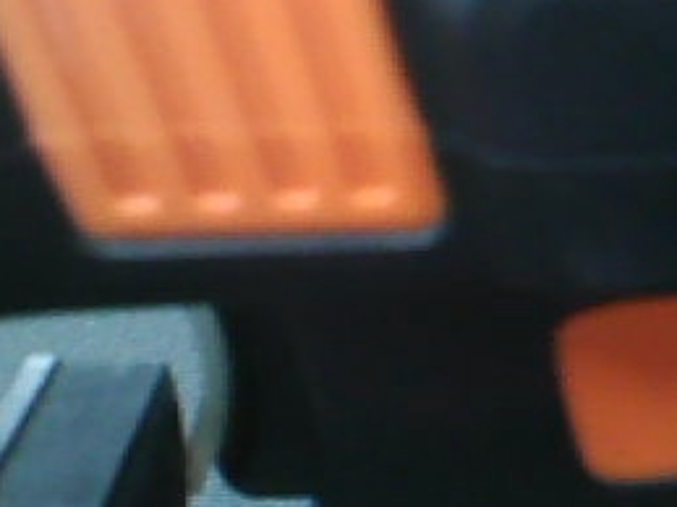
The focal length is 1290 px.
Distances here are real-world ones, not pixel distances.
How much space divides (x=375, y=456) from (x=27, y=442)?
2.7 cm

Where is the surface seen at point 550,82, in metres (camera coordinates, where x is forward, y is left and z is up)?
(0.073, -0.012, 0.010)

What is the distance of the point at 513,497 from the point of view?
110 mm

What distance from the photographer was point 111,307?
0.084m

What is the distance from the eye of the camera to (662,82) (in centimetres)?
7.3

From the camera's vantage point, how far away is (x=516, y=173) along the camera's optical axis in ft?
0.250

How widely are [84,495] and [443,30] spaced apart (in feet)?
0.159

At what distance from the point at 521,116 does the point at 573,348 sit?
0.102 ft

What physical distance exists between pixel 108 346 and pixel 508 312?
0.281 m

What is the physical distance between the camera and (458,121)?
7.5cm

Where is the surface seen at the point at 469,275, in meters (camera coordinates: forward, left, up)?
(0.082, -0.008, -0.001)

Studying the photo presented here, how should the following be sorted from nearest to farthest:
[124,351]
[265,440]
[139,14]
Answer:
[139,14] → [265,440] → [124,351]

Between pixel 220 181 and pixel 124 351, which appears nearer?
pixel 220 181

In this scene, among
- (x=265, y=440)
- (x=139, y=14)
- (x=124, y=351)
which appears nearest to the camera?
(x=139, y=14)

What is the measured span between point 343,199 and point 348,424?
0.033 meters

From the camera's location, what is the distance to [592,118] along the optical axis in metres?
0.074

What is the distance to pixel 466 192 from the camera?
0.078 m

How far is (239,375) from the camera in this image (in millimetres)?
104

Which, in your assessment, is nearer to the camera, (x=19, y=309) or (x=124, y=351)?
(x=19, y=309)

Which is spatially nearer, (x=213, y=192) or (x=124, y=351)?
(x=213, y=192)

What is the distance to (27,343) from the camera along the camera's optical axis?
381 mm

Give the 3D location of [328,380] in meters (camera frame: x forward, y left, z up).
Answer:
(0.104, 0.001, -0.010)
